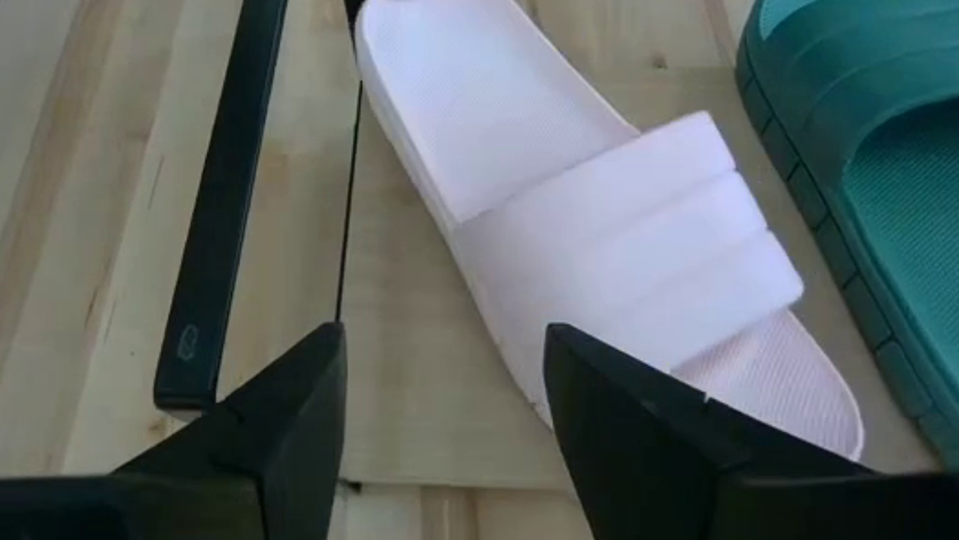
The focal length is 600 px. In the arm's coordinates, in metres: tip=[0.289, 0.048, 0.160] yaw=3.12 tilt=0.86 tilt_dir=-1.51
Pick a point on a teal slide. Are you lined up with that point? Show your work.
Teal slide: pixel (864, 68)
Where the gripper would land if lowered straight down: (465, 455)
Gap right in the picture ≈ 0.148 m
Gap up in the picture ≈ 0.119 m
Picture right, in the arm's axes = (cos(yaw), sin(yaw)) = (cos(3.12), sin(3.12)) = (-1.000, 0.022)
Picture up, in the arm's axes = (-sin(yaw), cos(yaw)) = (-0.022, -1.000)
Move = gap right · picture right + gap up · picture up = 0.148 · (-1.000, 0.022) + 0.119 · (-0.022, -1.000) = (-0.151, -0.116) m
Target = tip + move = (0.289, 0.048) + (-0.151, -0.116) = (0.138, -0.068) m
Length of the move = √((-0.151)² + (-0.116)²) = 0.190 m
Lined up (within 0.02 m)? 0.190 ≥ 0.02, so no
